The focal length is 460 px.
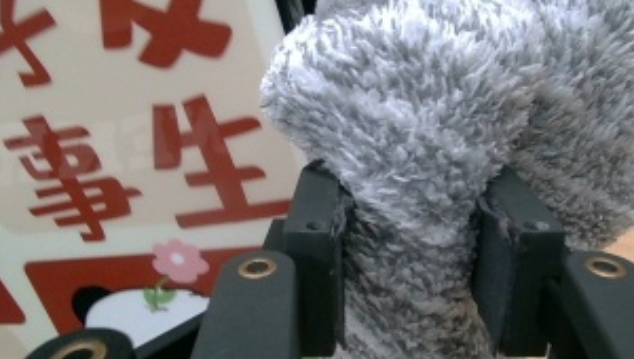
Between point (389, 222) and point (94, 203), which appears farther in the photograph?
point (94, 203)

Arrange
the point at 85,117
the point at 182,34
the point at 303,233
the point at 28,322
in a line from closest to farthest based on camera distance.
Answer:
the point at 303,233
the point at 182,34
the point at 85,117
the point at 28,322

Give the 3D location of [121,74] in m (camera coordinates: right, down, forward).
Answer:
(-0.055, -0.030, 0.138)

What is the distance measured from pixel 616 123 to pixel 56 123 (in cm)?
15.7

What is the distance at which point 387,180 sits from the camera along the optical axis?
0.083 m

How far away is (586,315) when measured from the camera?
59mm

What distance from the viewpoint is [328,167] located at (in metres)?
0.090

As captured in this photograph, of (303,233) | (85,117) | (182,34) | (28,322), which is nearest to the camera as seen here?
(303,233)

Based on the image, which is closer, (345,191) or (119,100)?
(345,191)

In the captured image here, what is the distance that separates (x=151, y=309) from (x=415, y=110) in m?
0.147

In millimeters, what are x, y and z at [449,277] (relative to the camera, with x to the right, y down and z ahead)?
(25, 19, 85)

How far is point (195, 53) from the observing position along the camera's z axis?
12.8cm

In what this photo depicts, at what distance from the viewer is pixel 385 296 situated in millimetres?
89

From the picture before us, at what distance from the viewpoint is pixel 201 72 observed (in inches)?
5.14

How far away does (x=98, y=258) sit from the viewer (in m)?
0.179

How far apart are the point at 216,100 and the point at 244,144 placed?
15mm

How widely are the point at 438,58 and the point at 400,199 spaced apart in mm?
26

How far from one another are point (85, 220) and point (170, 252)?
0.032 metres

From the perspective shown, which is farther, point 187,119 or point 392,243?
point 187,119

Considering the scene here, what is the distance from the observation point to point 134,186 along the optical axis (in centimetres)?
15.7

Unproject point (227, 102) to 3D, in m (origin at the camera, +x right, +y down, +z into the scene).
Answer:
(-0.025, -0.022, 0.133)

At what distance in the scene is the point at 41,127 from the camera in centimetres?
15.4
